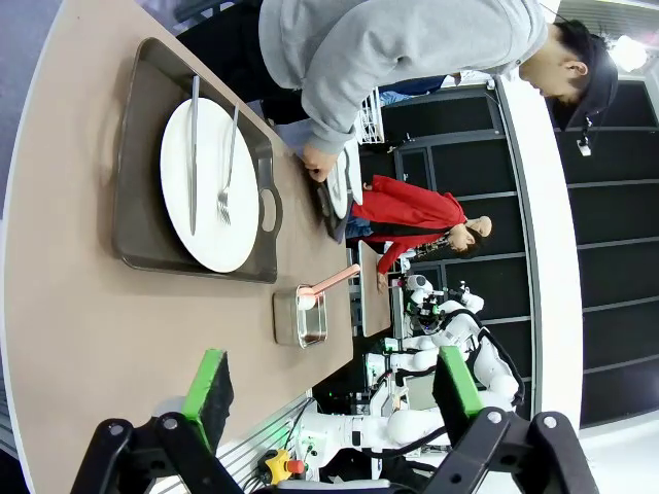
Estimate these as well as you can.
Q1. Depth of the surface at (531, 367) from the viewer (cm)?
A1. About 390.0cm.

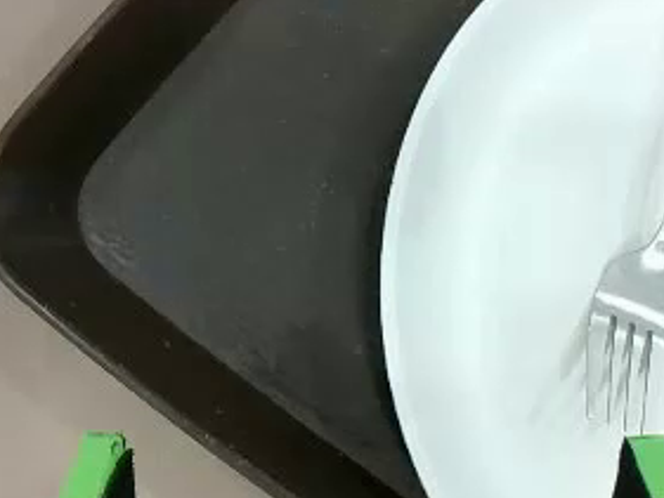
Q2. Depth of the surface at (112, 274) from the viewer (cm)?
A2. About 23.9cm.

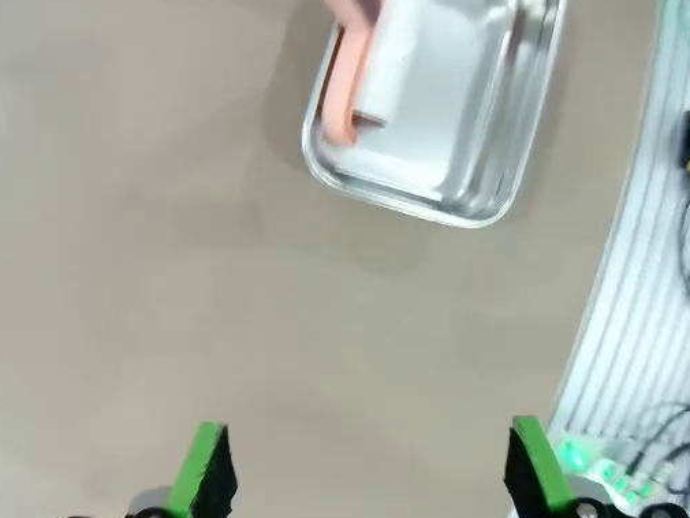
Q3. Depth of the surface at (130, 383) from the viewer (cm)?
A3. About 32.0cm.

